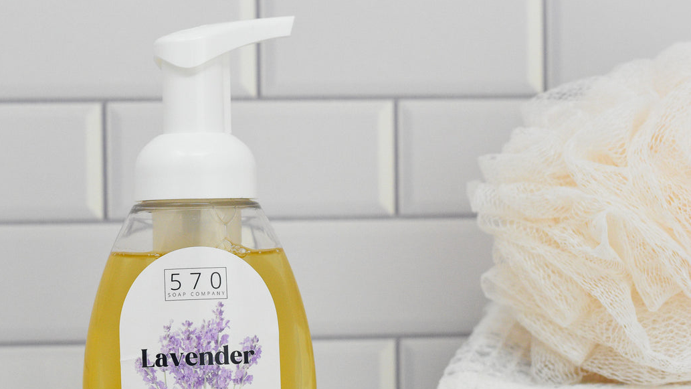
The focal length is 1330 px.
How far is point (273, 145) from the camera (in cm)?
57.5
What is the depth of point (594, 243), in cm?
48.6
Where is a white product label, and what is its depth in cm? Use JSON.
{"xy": [200, 365], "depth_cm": 45.5}
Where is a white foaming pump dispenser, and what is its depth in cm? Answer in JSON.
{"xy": [200, 307], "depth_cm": 45.5}
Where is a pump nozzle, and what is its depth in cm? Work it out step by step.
Position in the image: (201, 116)
Opposite edges: (182, 197), (224, 23)
Span in pixels = sqrt((224 - 182)^2 + (197 - 23)^2) = 179 px
Physical span ≈ 6.2 cm
Depth = focal length * physical span / span in pixels = 1330 * 6.2 / 179 = 46.1 cm
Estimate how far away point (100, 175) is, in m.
0.571
